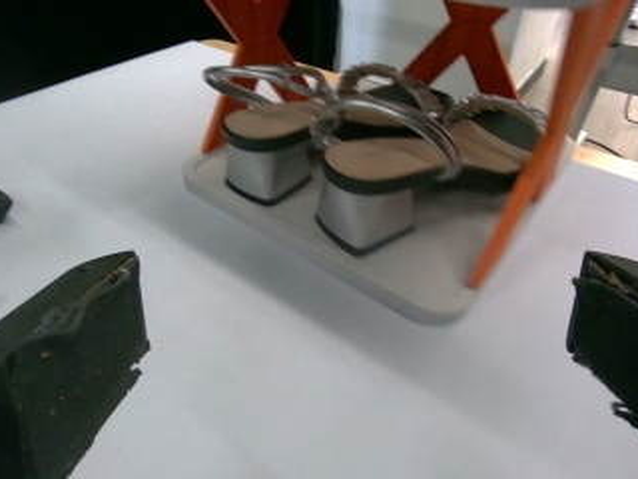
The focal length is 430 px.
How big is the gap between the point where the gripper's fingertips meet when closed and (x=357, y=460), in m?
0.119

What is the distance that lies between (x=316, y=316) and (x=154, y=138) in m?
0.253

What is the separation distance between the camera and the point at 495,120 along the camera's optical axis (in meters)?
0.367

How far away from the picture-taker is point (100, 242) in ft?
0.961

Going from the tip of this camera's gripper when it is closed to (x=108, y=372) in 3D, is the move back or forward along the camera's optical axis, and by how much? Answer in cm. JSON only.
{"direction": "back", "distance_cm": 3.9}

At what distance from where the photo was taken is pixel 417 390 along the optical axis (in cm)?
21.4

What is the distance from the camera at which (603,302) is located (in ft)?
0.252

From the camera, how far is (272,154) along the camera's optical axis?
0.289 meters

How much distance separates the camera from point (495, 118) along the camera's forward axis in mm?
367

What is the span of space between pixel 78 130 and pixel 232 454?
13.76 inches

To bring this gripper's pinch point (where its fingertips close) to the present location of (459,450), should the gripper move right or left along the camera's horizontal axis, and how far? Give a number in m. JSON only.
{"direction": "right", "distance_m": 0.055}

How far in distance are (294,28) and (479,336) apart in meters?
1.467

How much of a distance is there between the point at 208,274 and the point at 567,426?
0.683 ft

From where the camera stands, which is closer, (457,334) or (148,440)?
(148,440)

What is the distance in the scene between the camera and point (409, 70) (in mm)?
440

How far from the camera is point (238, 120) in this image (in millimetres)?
298

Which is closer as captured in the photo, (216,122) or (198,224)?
(198,224)

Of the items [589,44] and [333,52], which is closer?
[589,44]

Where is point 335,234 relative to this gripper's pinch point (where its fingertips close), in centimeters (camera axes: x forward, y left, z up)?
(16.2, -0.3, 1.0)

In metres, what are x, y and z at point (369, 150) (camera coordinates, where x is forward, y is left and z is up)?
(0.266, -0.031, 0.054)

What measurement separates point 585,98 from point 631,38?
0.206 meters

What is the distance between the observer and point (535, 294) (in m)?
0.261

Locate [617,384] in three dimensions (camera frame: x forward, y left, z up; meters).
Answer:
(0.076, -0.052, -0.025)

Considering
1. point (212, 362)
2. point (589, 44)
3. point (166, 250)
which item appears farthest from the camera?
point (166, 250)

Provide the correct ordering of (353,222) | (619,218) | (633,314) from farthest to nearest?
(619,218)
(353,222)
(633,314)

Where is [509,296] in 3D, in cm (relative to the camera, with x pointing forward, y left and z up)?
(25.9, -11.3, -3.4)

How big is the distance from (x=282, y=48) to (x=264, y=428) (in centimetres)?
30.5
